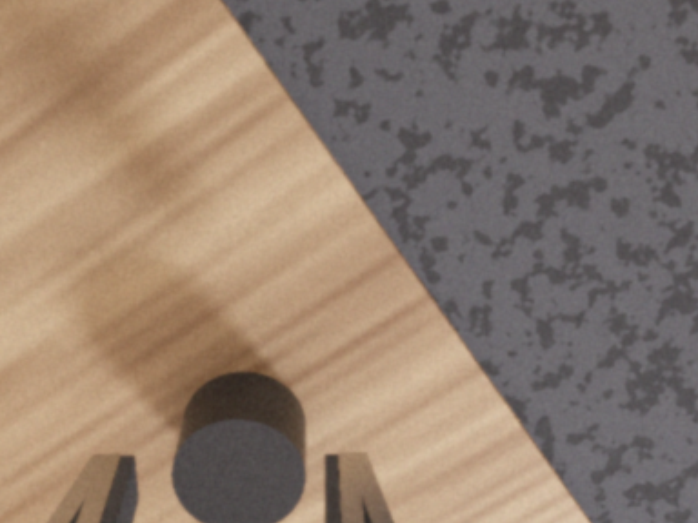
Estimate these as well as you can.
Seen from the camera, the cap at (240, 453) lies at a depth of 12.8 centimetres.
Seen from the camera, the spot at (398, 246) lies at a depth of 13.6 centimetres.
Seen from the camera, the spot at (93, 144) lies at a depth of 12.7 centimetres.
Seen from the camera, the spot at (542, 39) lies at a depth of 12.6 centimetres.
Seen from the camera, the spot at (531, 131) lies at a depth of 13.1 centimetres.
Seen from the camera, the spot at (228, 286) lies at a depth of 13.5 centimetres.
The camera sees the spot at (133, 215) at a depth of 13.1 centimetres.
